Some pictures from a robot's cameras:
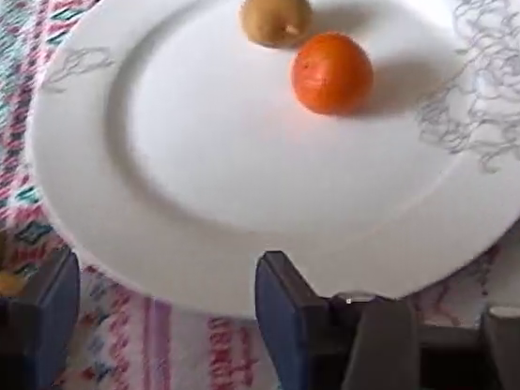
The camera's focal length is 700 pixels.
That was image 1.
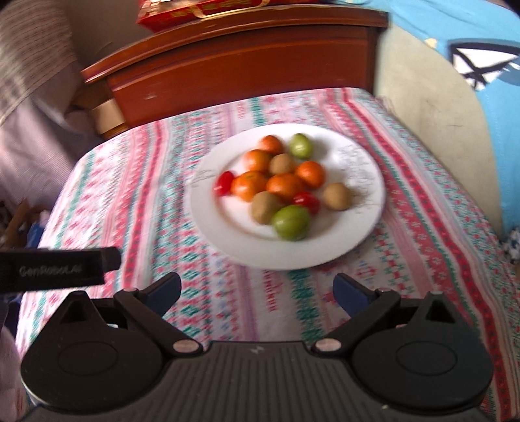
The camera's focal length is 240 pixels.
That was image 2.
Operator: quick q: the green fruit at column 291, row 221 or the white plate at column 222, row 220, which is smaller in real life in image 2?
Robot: the green fruit
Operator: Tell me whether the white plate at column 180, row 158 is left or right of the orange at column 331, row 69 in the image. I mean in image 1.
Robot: left
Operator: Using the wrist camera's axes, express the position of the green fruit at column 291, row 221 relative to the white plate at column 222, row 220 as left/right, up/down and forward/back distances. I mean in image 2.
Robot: 0.060 m to the right, 0.001 m down, 0.038 m back
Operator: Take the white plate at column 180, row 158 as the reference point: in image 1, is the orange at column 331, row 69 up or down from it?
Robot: up
